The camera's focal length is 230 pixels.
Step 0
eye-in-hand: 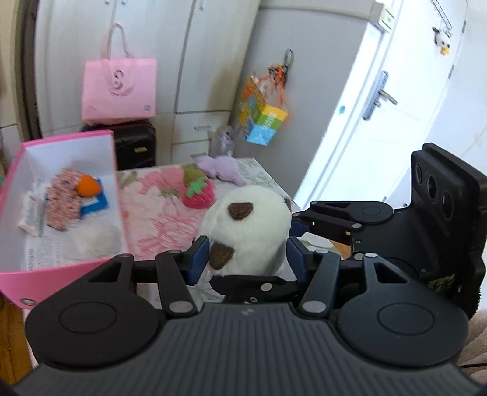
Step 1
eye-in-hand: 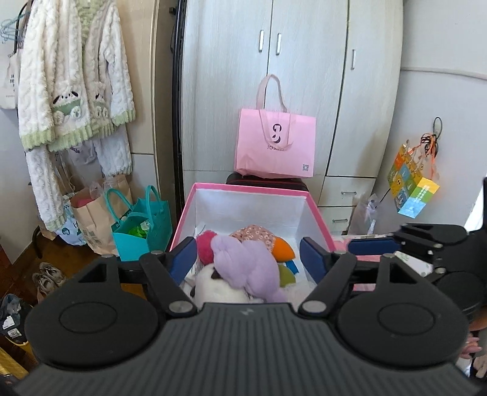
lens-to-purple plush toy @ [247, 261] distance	246mm
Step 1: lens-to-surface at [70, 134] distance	595mm
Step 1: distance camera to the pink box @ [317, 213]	346mm
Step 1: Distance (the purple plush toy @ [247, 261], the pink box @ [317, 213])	156mm
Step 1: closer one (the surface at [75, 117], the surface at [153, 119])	The surface at [75, 117]
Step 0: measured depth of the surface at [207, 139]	1335mm
